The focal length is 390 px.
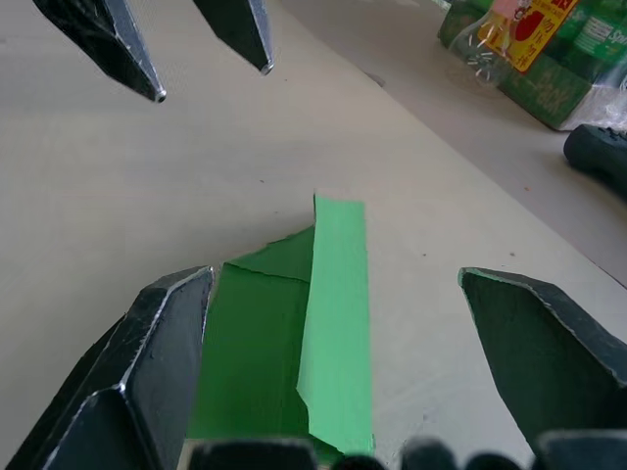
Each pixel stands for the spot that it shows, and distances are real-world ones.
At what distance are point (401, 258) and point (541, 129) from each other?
31.1 cm

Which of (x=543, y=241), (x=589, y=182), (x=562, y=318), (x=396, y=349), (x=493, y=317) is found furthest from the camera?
(x=589, y=182)

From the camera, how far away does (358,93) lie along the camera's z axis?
1.117 ft

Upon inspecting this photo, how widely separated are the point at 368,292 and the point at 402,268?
0.028 meters

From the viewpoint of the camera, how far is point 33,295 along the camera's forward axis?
0.494 feet

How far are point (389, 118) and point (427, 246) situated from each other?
0.488 feet

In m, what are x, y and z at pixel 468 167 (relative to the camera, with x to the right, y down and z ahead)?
(0.122, -0.051, 0.301)

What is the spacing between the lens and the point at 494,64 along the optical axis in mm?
426

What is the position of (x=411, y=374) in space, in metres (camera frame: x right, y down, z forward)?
(0.040, 0.059, 0.157)

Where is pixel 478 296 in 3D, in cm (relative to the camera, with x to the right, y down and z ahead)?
(4.2, 1.6, 9.7)

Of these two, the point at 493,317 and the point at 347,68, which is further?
the point at 347,68

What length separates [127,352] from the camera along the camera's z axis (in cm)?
6.1

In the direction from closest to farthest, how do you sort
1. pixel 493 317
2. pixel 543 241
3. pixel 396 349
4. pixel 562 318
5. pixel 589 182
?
pixel 562 318
pixel 493 317
pixel 396 349
pixel 543 241
pixel 589 182

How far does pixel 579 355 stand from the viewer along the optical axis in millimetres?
62

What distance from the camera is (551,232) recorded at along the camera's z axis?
264 mm

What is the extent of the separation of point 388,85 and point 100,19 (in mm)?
311

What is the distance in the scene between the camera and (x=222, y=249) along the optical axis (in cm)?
18.6

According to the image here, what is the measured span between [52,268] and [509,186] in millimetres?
303

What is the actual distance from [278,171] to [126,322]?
0.587 ft

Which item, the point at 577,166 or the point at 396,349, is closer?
the point at 396,349

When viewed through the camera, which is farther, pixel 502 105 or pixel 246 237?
pixel 502 105

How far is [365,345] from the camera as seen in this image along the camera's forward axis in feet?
0.524

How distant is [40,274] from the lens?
15.8cm
